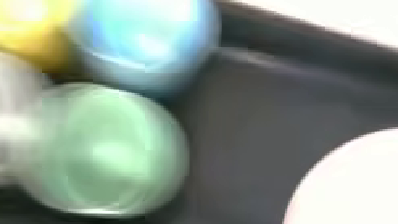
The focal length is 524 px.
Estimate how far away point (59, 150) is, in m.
0.314
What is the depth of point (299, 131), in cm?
45.1
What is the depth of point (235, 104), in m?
0.442
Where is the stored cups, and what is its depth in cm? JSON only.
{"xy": [102, 148], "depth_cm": 32.1}
